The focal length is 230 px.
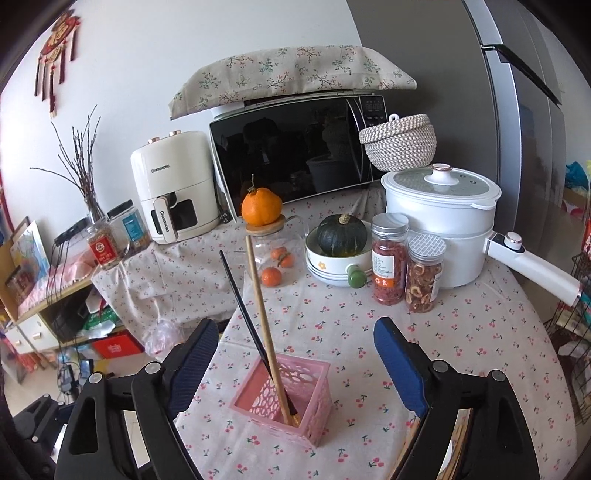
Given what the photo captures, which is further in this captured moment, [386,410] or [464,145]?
[464,145]

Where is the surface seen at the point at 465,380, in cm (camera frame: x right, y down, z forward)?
(6.4, 4.5, 6.0)

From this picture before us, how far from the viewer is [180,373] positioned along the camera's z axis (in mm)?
69

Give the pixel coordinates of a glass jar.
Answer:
(275,259)

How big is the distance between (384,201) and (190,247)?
0.578m

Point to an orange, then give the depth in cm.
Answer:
(260, 207), 40.1 cm

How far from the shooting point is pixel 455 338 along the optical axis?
268 millimetres

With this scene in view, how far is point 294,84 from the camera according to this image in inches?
15.33

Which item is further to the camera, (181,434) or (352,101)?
(352,101)

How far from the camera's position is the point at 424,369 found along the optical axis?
0.220ft

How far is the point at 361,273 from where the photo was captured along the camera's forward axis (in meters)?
0.346

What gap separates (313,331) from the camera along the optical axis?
35.4 centimetres

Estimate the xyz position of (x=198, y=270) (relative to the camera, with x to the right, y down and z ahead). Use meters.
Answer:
(-0.274, 0.030, 0.589)

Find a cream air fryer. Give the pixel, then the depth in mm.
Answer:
[176,188], 498 mm

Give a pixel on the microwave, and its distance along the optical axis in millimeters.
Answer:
(292, 148), 483 millimeters

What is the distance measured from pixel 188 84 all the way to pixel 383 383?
61.9 centimetres

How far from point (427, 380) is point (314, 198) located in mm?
577

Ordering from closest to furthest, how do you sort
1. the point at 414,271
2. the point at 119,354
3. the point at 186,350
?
the point at 186,350, the point at 414,271, the point at 119,354

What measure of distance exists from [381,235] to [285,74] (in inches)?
15.64

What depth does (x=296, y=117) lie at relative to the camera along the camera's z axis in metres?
0.446

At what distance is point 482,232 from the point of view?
272 mm
